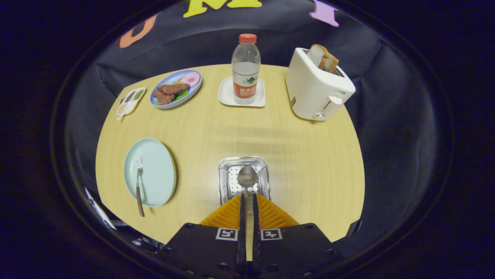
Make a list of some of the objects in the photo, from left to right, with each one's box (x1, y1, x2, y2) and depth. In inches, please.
1. light green plate: [124, 138, 176, 207]; 9.1 in
2. blue oval plate: [150, 69, 202, 109]; 14.0 in
3. brown cooked meat: [156, 92, 176, 105]; 11.9 in
4. brown cooked meat: [157, 83, 190, 95]; 12.2 in
5. white sectioned tray: [218, 77, 266, 107]; 13.6 in
6. silver metal tray: [218, 156, 271, 215]; 10.0 in
7. plastic water bottle: [232, 34, 261, 105]; 7.2 in
8. white toaster: [285, 48, 355, 121]; 8.7 in

